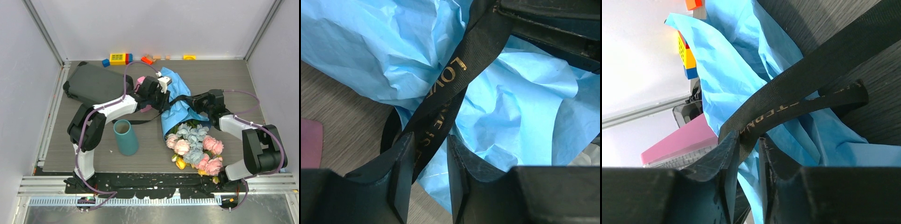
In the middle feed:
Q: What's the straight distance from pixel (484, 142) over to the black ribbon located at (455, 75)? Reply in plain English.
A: The real-world distance between pixel (484, 142) and the black ribbon located at (455, 75) is approximately 59 mm.
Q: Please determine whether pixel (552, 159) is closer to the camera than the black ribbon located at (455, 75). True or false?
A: false
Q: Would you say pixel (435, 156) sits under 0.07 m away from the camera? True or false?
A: false
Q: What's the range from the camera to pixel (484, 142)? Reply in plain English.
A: Relative to the camera, pixel (484, 142) sits at a depth of 153 mm.
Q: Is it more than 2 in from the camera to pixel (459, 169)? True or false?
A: true
